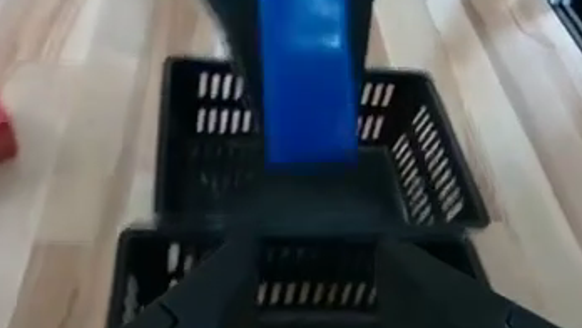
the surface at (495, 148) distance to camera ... 388 millimeters.
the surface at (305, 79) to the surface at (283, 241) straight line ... 147 millimeters.
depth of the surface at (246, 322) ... 89 millimeters.
